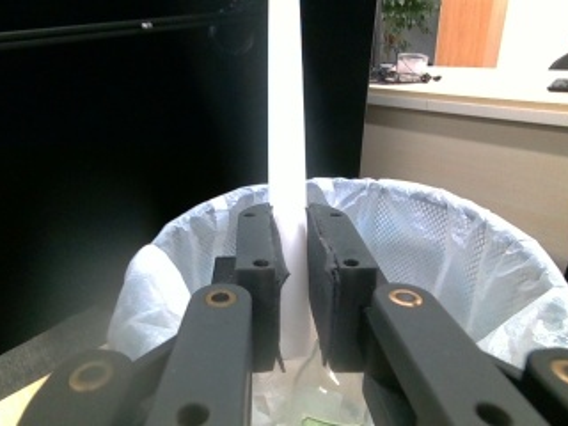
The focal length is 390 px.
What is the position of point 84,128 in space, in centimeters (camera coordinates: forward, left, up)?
(112.5, 60.6, 25.6)

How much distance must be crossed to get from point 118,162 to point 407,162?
1.129 metres

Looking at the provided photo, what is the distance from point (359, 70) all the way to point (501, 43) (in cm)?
327.5

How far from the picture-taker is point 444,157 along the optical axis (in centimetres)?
151.5

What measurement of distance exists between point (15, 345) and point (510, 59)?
434.3cm

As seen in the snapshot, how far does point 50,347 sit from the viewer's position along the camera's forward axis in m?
1.312

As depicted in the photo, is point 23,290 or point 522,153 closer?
point 23,290

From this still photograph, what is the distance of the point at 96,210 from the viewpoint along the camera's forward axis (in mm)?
1242

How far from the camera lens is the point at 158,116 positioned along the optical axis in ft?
4.187

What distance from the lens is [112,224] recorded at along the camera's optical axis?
51.13 inches

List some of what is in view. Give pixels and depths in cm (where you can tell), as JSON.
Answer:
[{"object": "bag-lined bin", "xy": [449, 240], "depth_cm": 28.1}, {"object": "white tube", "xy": [284, 107]}]

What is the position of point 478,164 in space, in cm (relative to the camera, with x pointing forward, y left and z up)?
(143.3, -69.3, 17.5)

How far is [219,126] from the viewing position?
4.746 feet

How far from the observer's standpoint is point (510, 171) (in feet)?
4.488

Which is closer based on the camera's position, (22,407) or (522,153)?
(22,407)

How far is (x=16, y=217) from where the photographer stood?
42.58 inches

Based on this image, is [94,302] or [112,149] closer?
[112,149]

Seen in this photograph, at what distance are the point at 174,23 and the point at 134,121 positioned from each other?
334 millimetres
